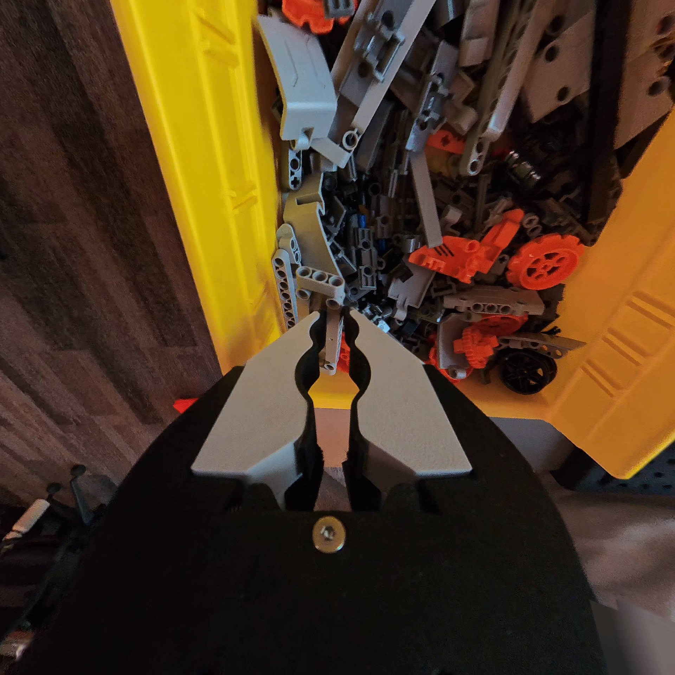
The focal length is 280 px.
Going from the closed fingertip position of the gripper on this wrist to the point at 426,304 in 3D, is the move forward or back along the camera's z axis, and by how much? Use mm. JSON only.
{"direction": "forward", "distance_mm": 35}

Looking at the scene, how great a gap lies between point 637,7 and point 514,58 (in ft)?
0.14

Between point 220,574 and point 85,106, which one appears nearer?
point 220,574

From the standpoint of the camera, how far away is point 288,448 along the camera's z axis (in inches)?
2.72

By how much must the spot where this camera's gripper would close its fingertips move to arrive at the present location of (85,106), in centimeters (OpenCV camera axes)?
(-64.5, -57.8, 57.3)

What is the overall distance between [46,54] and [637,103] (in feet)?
3.74

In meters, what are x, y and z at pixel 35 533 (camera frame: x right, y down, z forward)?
(-2.038, 1.320, 1.910)

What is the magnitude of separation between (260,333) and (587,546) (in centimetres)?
42.1

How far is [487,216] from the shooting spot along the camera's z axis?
16.4 centimetres

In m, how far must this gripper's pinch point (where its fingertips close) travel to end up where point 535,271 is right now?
0.13

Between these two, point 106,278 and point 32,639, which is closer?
point 106,278

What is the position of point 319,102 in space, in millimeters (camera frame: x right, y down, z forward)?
(-8, -98, 118)

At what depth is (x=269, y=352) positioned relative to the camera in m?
0.10

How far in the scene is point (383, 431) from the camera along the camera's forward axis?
0.240ft

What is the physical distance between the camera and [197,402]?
0.270ft

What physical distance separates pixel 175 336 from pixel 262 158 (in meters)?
1.19

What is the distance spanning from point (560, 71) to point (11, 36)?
3.807 feet

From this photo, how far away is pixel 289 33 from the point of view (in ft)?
0.37

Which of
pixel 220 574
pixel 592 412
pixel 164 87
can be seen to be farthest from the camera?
pixel 592 412

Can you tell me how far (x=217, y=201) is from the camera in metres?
0.10

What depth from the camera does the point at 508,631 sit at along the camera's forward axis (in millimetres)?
40

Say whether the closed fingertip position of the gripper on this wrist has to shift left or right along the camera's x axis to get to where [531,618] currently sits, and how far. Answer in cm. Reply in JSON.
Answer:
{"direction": "right", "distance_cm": 2.9}

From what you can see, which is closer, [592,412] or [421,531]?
[421,531]

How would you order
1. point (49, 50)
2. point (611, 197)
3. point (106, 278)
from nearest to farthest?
point (611, 197)
point (49, 50)
point (106, 278)

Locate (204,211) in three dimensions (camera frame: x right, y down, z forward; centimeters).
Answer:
(-4.5, -4.3, 9.6)

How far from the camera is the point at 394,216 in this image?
0.552ft

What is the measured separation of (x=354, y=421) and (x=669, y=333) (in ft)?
0.54
